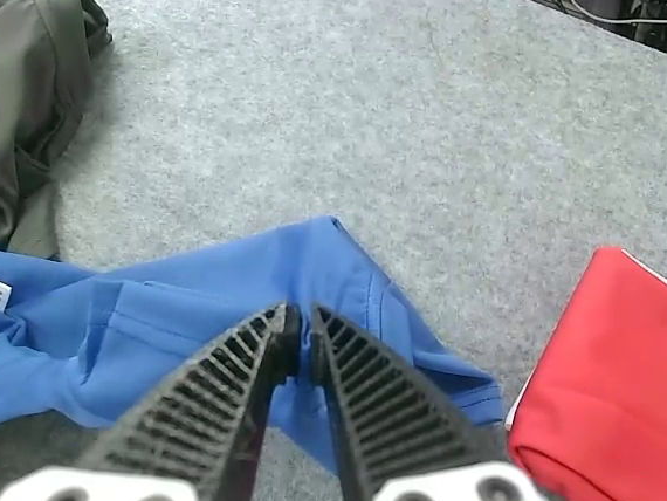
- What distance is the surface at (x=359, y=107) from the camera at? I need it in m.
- It's 0.380 metres away.
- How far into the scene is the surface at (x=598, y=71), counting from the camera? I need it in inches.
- About 16.2 inches from the camera.
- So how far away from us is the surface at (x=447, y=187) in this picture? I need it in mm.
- That's 359 millimetres.
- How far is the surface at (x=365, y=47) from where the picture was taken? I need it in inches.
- Close to 15.8 inches.
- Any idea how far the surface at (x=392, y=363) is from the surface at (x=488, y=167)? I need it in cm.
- The distance is about 28.5 centimetres.
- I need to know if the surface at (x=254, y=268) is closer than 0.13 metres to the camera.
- no
